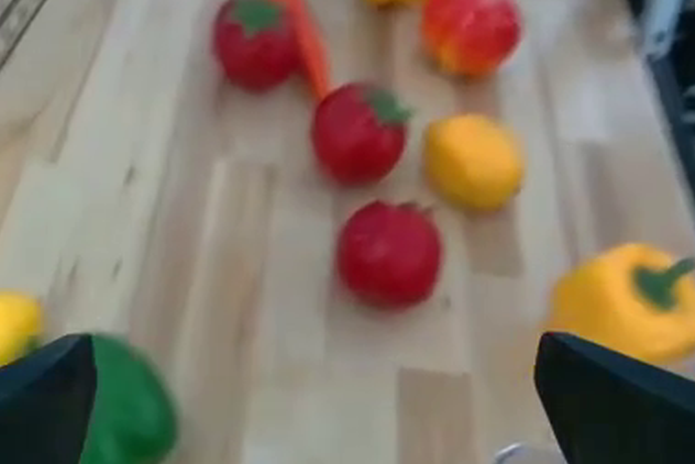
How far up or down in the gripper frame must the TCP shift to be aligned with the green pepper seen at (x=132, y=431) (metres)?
0.112 metres down.

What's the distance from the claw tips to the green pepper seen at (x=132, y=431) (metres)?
0.188 metres.

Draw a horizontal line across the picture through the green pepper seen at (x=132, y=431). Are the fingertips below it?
No.

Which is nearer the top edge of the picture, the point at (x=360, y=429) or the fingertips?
The fingertips.

